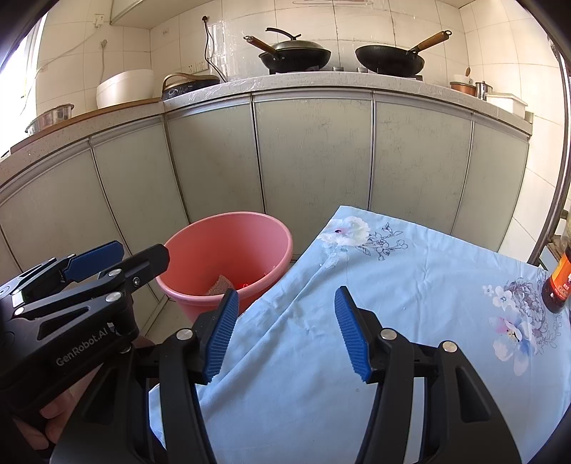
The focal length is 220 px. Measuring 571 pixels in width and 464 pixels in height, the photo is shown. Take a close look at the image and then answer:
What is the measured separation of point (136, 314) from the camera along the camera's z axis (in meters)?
0.624

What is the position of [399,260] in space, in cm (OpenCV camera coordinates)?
(16.1, 3.5, 28.3)

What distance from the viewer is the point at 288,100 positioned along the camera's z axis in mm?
607

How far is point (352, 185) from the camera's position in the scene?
0.733 metres

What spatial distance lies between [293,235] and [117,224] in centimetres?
66.7

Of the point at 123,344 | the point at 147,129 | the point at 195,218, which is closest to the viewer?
the point at 123,344

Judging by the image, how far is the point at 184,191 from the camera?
34.26 inches

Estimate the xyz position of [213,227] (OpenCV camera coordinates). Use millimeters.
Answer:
(-143, -16, 416)

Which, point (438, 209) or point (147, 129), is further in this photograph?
point (438, 209)

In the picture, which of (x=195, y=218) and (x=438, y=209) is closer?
(x=438, y=209)

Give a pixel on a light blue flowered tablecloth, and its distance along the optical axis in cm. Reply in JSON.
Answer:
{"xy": [410, 286], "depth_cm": 24.4}

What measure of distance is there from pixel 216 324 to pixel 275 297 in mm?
162

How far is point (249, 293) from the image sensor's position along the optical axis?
0.250m

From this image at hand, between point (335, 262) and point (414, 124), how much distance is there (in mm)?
601

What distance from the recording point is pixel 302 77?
0.546 metres

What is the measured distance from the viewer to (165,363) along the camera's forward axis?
5.8cm

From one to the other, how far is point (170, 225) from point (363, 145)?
795 mm

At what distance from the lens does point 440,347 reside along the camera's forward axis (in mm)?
62
